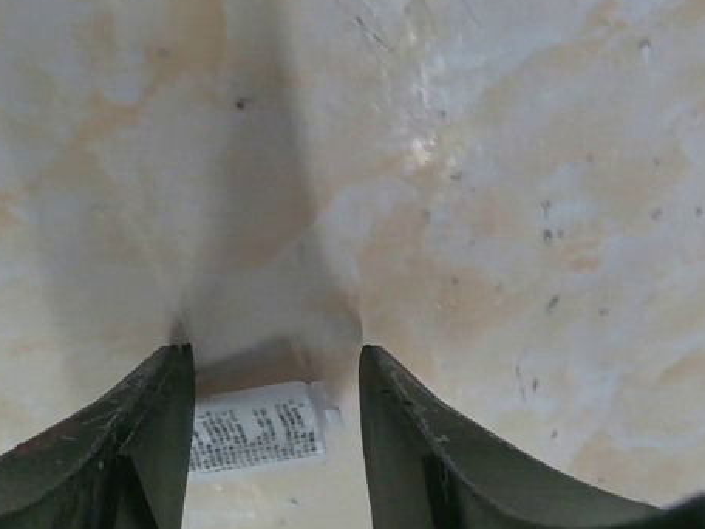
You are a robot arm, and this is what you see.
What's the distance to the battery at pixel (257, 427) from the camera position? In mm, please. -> 157 mm
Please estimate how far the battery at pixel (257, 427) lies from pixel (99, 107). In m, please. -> 0.081 m
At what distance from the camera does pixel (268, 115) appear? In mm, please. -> 127 mm
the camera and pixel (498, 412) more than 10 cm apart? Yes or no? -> yes
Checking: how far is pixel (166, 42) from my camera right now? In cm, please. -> 11.8 cm
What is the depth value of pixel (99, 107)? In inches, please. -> 4.7 in
